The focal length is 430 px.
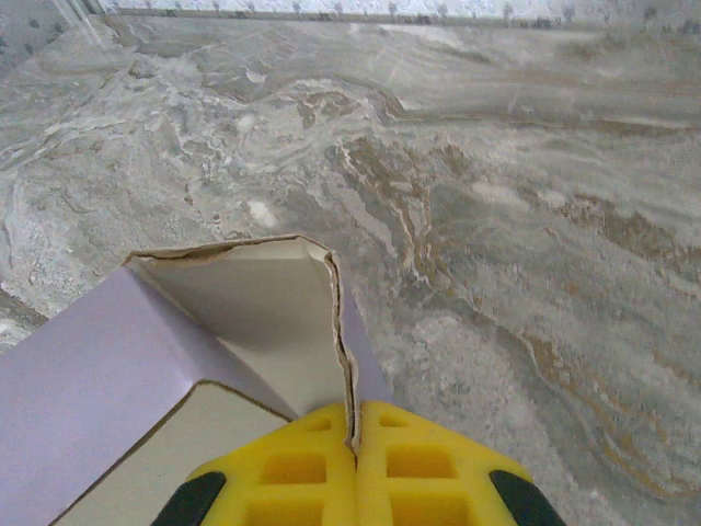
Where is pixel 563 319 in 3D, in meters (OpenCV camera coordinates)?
(0.107, 0.028, 0.215)

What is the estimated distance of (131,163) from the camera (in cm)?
35.8

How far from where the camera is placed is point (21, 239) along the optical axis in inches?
12.84

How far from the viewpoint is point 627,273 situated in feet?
0.733

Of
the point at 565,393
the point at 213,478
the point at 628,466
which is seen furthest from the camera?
the point at 565,393

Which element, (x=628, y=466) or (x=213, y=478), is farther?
(x=628, y=466)

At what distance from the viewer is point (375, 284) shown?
0.247m

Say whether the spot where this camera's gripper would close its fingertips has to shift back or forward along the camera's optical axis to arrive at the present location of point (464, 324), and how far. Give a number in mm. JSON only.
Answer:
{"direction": "forward", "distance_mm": 129}

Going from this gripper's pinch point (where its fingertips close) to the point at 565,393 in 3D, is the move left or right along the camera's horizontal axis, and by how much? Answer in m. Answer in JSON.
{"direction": "right", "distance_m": 0.097}

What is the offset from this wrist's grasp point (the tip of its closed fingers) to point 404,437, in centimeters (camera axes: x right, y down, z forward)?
(0.8, -0.5, -1.9)

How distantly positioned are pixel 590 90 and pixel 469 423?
0.856 ft

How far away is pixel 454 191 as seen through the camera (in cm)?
27.7

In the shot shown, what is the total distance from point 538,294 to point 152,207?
0.893 ft

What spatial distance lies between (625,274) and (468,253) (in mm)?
81

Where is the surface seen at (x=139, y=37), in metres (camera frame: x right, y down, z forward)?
(-0.252, -0.268, 0.503)

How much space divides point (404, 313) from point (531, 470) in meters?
0.093

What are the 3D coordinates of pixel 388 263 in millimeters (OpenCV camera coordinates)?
(21, 0, 253)

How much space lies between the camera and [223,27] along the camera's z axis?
0.478m

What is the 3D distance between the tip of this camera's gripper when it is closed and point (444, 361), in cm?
12.9

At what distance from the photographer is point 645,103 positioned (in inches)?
11.54

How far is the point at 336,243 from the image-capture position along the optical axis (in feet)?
0.882

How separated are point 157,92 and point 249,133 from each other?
140 mm

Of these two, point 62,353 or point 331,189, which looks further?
point 331,189

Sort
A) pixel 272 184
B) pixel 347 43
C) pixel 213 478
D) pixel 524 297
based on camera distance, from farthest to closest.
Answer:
pixel 347 43, pixel 272 184, pixel 524 297, pixel 213 478

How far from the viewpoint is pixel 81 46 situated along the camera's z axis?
1.698 ft

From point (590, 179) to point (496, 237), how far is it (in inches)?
2.92
